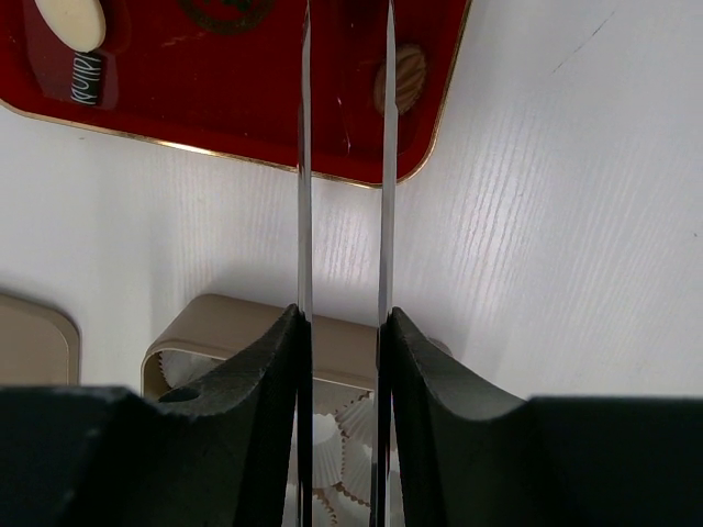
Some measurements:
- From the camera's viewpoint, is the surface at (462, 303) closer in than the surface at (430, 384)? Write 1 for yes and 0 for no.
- 0
